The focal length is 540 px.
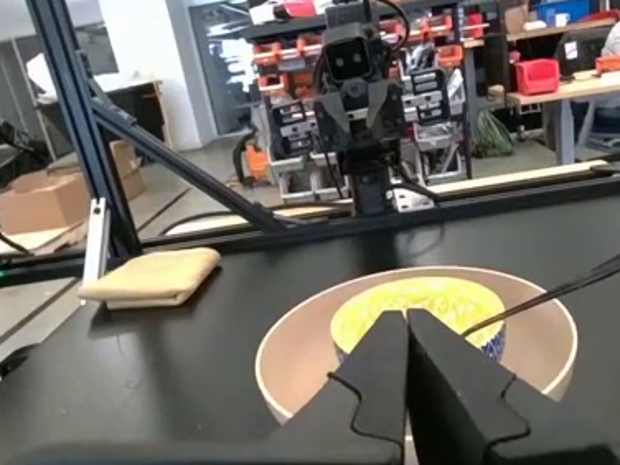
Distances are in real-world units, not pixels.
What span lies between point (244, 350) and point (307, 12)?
2078 mm

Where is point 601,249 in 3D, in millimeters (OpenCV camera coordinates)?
(305, 18, 538)

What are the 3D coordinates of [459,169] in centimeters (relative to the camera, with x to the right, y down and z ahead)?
(63.2, -26.8, 222.4)

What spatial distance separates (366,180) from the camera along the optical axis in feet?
2.365

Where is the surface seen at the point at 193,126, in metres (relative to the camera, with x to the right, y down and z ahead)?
(-1.078, -0.996, 5.126)

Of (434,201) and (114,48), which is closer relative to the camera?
(434,201)

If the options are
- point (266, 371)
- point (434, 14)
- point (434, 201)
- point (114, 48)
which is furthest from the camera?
point (114, 48)

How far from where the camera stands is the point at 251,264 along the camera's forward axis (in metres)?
0.694

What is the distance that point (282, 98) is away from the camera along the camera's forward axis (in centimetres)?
235.9

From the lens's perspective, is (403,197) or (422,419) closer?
(422,419)

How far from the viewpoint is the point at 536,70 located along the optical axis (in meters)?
2.064

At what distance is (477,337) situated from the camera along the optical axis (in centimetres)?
32.3

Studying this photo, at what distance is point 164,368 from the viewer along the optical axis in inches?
19.08

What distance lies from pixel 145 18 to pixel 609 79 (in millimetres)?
4158

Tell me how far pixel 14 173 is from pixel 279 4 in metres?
1.633

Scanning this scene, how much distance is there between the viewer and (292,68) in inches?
89.66

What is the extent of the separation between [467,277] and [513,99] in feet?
6.379

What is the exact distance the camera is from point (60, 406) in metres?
0.459

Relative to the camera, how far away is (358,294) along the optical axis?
0.406m

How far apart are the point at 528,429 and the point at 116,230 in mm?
756

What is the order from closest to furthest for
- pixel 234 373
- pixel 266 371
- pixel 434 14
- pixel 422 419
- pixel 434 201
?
pixel 422 419, pixel 266 371, pixel 234 373, pixel 434 201, pixel 434 14

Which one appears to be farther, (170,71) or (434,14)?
(170,71)

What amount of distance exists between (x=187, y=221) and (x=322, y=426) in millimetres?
857
